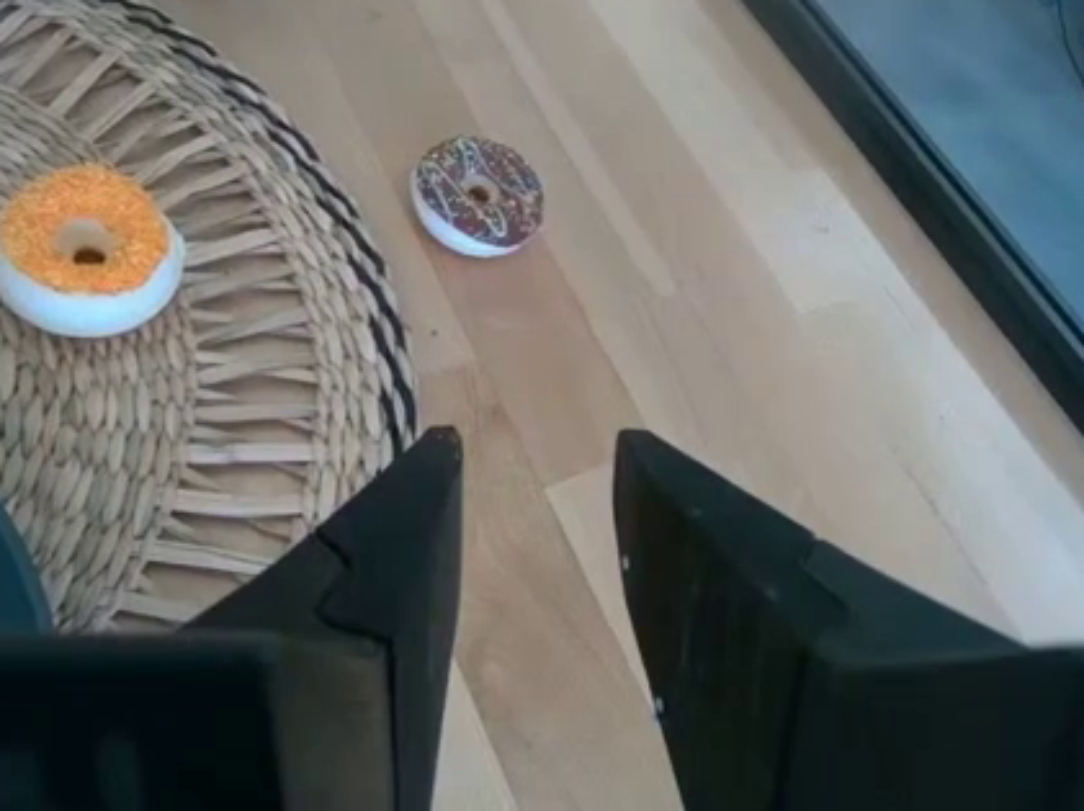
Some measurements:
The real-world width of the cream donut seen at x=88, y=245 is close to 4.7 centimeters.
